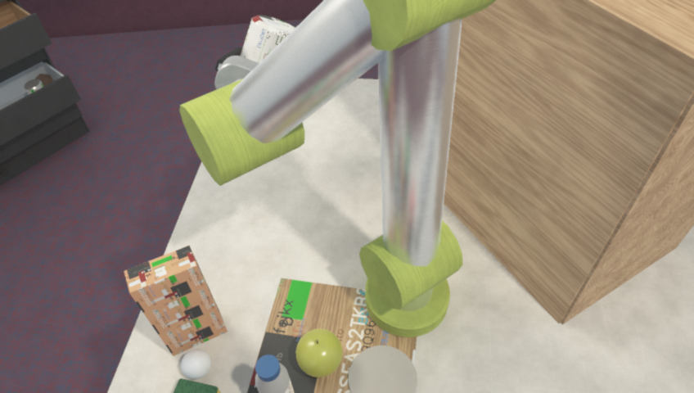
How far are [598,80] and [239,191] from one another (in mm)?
675

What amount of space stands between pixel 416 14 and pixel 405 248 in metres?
0.347

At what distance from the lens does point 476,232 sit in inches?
36.56

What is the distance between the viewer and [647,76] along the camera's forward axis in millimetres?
513

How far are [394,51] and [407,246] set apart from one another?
286 millimetres

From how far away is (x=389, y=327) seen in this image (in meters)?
0.808

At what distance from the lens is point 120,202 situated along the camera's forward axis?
2231 millimetres

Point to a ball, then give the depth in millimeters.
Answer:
[196, 363], 763 millimeters

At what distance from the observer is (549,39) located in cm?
60.0

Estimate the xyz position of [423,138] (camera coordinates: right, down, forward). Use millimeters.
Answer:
(80, -60, 550)

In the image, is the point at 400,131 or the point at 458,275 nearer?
the point at 400,131

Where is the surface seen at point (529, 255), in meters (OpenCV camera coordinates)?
(0.281, 0.092, 0.818)

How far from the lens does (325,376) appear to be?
76.4 centimetres

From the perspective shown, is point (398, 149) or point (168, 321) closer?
point (398, 149)

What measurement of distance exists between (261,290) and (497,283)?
0.391m

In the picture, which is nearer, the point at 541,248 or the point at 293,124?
the point at 293,124

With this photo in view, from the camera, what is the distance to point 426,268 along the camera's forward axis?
0.724 m

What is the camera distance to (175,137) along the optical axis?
2.477 meters
